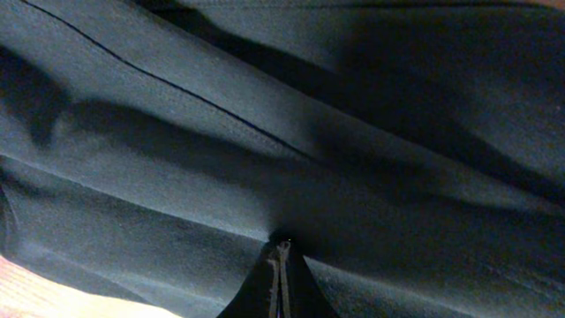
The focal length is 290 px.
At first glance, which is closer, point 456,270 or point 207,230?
point 456,270

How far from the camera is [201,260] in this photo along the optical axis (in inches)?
4.49

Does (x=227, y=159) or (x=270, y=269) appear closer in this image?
(x=270, y=269)

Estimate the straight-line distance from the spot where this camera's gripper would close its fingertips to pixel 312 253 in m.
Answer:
0.01

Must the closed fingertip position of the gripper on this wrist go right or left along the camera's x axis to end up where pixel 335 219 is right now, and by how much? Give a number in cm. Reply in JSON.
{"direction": "right", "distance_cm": 1.8}

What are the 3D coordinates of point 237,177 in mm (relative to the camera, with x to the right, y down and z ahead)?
(-15, 7, 99)

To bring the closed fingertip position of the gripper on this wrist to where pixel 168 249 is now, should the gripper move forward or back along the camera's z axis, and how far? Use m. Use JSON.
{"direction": "forward", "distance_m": 0.024}

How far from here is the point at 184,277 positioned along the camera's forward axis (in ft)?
0.39

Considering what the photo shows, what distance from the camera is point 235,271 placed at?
111 mm

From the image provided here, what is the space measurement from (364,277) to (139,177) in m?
0.09

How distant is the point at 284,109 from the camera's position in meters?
0.09

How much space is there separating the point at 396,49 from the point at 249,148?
0.05 metres

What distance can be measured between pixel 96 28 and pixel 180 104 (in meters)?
0.04

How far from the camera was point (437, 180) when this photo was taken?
86 millimetres

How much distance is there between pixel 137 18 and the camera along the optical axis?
0.09 m

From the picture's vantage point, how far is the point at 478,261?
0.288 feet

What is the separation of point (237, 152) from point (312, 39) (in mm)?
43

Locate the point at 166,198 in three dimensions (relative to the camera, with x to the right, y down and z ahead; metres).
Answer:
(-0.043, 0.015, 0.108)

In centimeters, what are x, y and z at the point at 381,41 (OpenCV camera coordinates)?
(2.8, -3.2, 7.9)

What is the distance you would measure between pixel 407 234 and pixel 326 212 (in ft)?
0.09

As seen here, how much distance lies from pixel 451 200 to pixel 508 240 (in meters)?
0.02

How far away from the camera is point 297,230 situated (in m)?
0.10

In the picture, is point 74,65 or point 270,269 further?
point 74,65

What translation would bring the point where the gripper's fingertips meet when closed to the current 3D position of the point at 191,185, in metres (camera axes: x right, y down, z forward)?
(-0.032, -0.025, 0.008)

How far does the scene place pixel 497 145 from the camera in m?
0.08
